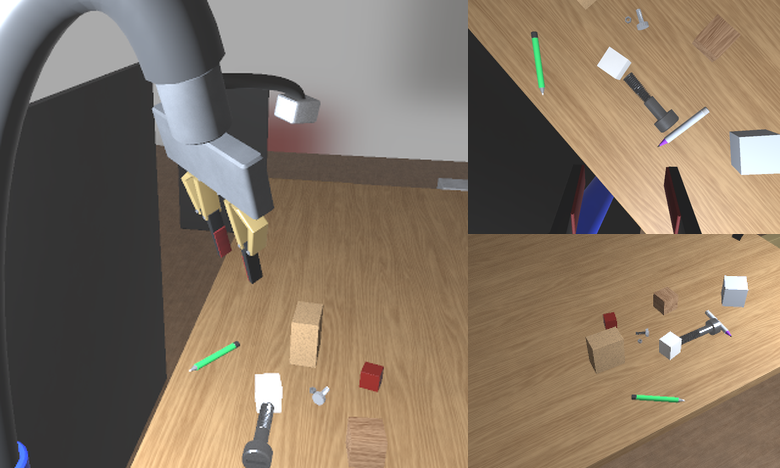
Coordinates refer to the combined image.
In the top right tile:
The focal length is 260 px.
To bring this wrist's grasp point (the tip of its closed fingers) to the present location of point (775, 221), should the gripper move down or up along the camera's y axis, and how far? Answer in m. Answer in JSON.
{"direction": "down", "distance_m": 0.136}

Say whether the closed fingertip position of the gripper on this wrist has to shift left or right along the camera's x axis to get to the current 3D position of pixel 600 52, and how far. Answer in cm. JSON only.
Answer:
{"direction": "left", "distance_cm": 4.1}

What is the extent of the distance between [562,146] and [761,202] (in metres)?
1.00

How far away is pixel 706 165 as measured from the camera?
438 millimetres

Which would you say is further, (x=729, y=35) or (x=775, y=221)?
(x=775, y=221)

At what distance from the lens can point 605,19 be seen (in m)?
0.44

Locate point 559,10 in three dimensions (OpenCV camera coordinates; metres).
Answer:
(-0.113, -0.185, 0.450)

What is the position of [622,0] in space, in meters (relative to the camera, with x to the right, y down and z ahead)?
(-0.002, -0.195, 0.433)

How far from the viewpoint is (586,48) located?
0.45 m

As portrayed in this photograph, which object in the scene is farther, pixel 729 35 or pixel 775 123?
pixel 775 123

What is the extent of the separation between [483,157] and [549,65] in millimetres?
501

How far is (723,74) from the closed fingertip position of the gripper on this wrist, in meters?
0.32

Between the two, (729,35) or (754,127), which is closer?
(729,35)

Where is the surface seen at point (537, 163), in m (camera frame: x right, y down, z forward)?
(-0.338, 0.179, 1.008)

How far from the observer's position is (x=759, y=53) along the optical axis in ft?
1.34

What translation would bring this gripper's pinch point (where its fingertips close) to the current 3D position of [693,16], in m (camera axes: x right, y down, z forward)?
(0.112, -0.199, 0.252)

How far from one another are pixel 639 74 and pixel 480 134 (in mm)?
671

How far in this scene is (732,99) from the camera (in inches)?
16.61

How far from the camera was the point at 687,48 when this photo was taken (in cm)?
42.5

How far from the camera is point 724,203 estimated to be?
43.9 centimetres

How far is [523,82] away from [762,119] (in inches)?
16.31

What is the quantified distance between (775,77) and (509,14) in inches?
18.28

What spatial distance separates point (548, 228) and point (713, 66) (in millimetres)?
691

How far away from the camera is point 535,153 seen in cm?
104.6

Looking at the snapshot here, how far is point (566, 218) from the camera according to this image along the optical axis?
12.5 centimetres
